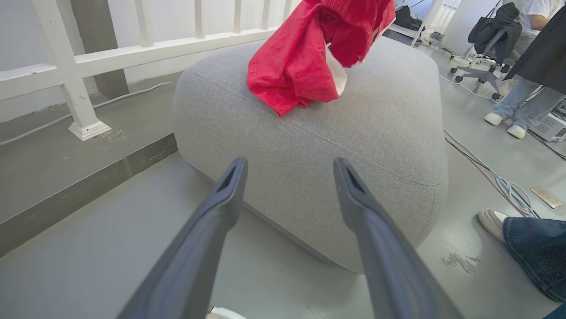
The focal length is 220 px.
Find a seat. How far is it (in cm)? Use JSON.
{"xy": [309, 146], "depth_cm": 33.9}
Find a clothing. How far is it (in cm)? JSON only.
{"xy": [300, 66], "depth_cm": 32.5}
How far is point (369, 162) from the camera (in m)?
0.320
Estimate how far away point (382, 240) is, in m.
0.069
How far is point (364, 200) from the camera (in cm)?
8.3
